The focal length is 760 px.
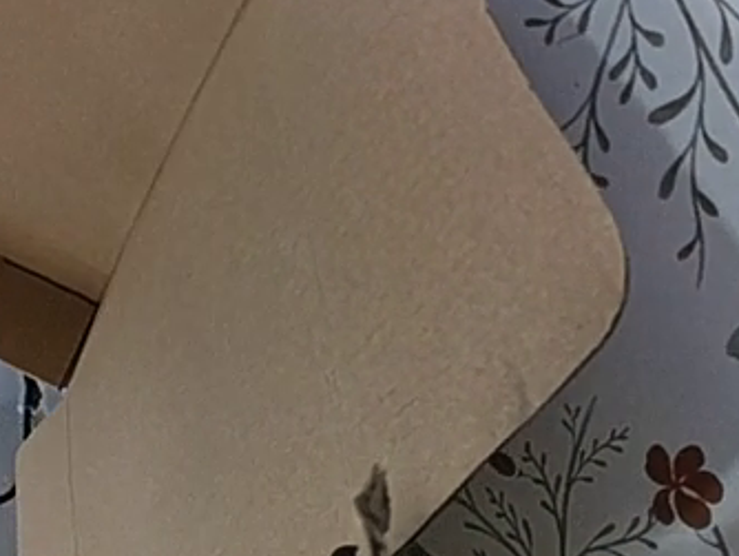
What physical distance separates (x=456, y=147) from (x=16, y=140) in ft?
0.88

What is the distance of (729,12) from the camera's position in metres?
0.13

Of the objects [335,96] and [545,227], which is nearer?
[545,227]

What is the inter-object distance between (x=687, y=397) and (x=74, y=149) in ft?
0.91

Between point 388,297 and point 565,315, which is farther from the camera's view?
point 388,297

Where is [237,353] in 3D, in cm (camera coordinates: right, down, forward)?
(-3.2, 1.9, 18.3)

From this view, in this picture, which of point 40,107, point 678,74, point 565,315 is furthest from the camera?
point 40,107

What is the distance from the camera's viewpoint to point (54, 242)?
36.2cm

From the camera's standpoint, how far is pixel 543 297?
0.10 m

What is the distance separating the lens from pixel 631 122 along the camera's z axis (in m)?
0.15

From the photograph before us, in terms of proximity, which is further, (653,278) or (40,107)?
(40,107)

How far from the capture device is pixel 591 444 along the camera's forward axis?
0.525ft

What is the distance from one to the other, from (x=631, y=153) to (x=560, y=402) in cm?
5.8

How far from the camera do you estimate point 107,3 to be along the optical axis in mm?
270

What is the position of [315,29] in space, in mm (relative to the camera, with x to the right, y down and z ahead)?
(-13, -61, 179)

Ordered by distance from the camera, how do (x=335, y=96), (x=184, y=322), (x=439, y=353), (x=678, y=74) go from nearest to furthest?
(x=439, y=353), (x=678, y=74), (x=335, y=96), (x=184, y=322)

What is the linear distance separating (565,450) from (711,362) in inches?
1.65

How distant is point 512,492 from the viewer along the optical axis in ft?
0.58

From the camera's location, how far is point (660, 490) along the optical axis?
146 mm

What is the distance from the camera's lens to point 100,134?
31.4 centimetres

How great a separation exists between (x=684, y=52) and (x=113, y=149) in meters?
0.25

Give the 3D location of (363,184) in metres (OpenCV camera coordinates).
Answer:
(-0.001, -0.018, 0.146)

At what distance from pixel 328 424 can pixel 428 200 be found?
4.5cm
